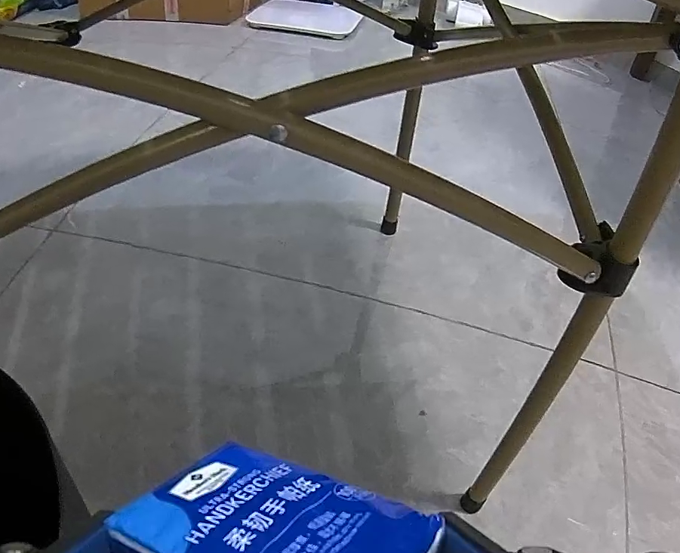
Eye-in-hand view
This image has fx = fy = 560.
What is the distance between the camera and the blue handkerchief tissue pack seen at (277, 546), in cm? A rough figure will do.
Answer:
About 11 cm.
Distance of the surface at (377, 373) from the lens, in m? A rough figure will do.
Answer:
Roughly 0.63 m.
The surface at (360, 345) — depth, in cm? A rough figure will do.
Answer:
Roughly 65 cm.
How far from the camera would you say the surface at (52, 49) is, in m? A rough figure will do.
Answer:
0.18 m, roughly.
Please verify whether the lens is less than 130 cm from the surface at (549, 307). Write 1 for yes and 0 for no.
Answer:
1
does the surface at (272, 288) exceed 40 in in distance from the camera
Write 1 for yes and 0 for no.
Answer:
0
